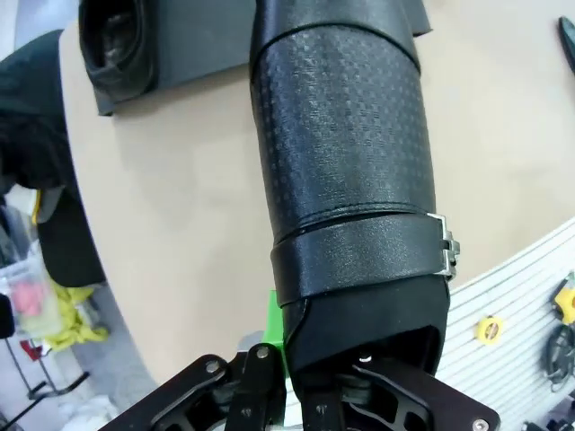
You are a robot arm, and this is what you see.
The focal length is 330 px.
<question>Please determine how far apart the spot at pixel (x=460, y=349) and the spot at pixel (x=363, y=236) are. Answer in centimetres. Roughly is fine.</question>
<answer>65 cm.</answer>
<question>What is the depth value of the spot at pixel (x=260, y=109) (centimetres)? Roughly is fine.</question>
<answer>11 cm.</answer>
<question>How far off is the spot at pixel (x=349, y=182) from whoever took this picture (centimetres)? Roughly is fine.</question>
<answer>10 cm.</answer>
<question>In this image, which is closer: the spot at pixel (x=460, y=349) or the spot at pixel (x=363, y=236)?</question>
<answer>The spot at pixel (x=363, y=236).</answer>
